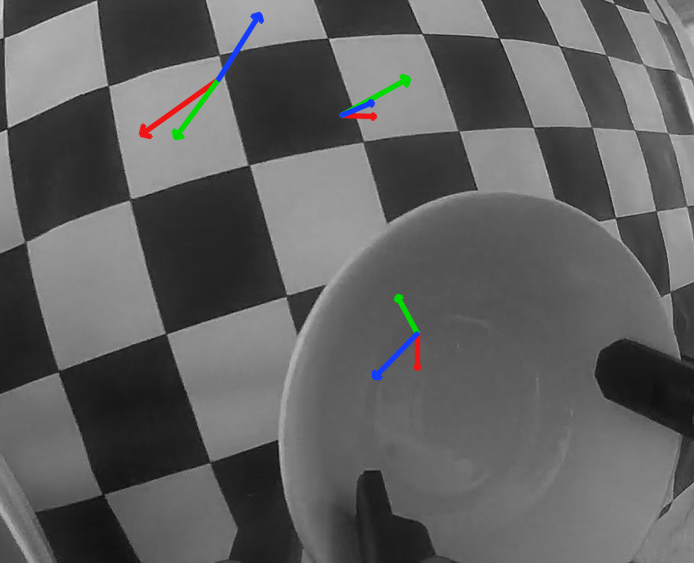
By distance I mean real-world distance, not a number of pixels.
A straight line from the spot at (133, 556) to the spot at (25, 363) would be 71 mm long.
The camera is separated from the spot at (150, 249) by 117 mm.
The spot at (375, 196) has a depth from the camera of 134 mm.
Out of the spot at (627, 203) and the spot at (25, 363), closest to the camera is the spot at (25, 363).
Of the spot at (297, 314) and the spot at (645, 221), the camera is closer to the spot at (297, 314).
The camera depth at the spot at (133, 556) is 110 mm.
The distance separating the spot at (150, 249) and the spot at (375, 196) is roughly 67 mm.
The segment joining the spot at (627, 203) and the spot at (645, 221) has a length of 15 mm.
